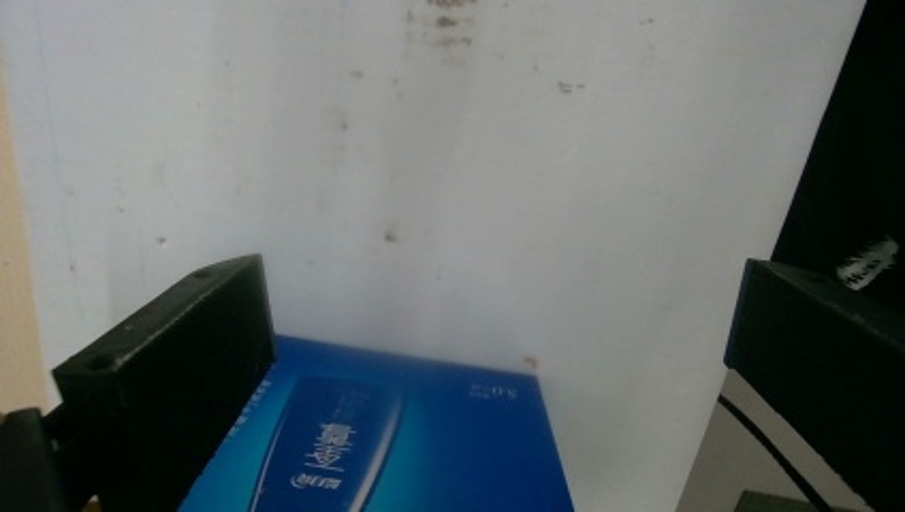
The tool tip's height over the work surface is 19 cm.
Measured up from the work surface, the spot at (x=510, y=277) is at 0 cm.
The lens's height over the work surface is 30 cm.
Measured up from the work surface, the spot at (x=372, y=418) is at 8 cm.
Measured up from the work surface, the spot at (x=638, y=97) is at 0 cm.
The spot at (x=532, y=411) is 5 cm above the work surface.
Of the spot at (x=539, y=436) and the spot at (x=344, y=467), the spot at (x=344, y=467) is higher.
